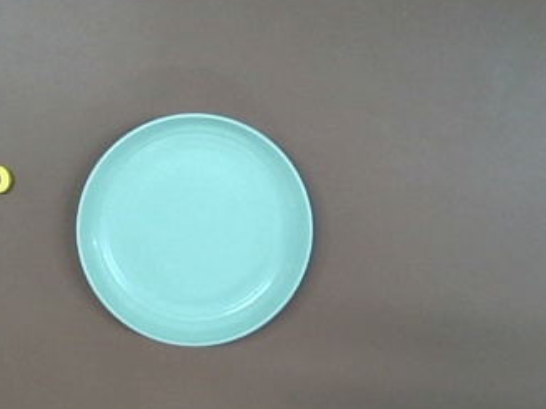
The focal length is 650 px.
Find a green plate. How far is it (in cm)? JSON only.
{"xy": [193, 228], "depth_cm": 56.1}
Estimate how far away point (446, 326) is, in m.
0.58
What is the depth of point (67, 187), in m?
0.56
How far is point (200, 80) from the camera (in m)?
0.55
